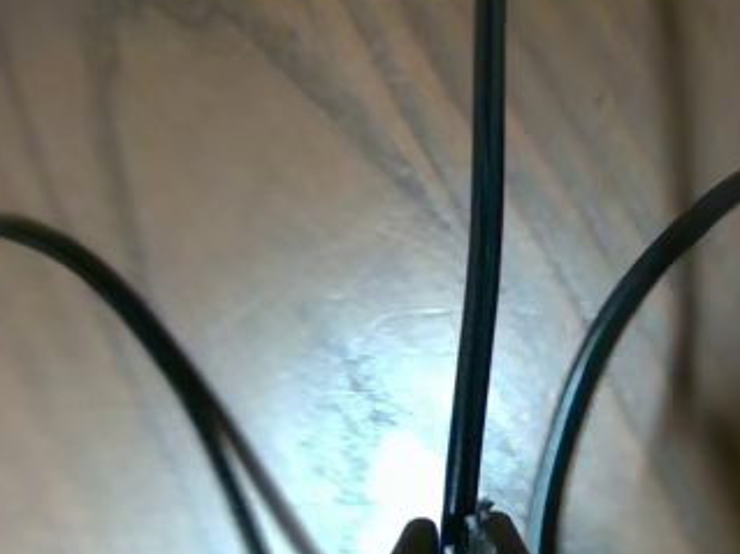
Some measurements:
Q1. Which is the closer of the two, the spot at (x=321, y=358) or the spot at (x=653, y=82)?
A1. the spot at (x=653, y=82)

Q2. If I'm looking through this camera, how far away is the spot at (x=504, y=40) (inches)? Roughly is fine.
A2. approximately 5 in

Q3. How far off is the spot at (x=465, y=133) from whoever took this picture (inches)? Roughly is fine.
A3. approximately 6 in

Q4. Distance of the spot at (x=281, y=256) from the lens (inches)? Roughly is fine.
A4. approximately 6 in

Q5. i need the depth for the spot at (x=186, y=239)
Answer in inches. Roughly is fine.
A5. approximately 7 in

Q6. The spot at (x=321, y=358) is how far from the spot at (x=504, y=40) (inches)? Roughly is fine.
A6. approximately 3 in

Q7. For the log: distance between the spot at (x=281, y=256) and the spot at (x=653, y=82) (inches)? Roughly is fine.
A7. approximately 3 in

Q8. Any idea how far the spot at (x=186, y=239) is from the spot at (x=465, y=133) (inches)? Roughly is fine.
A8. approximately 3 in

